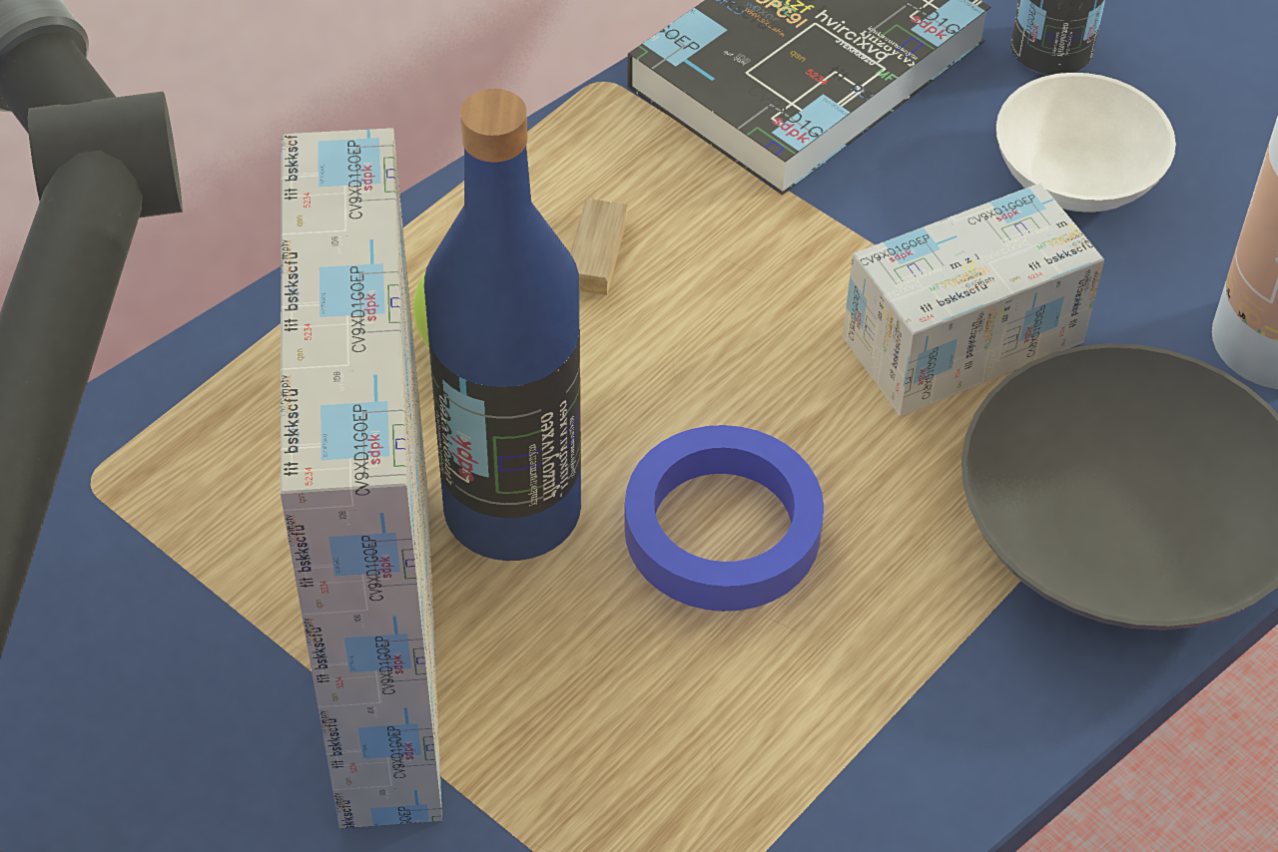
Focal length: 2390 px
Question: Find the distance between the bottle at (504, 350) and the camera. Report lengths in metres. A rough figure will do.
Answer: 1.2m

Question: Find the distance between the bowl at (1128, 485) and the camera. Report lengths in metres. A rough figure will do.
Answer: 1.3m

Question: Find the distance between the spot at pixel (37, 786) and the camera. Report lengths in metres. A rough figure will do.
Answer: 1.2m

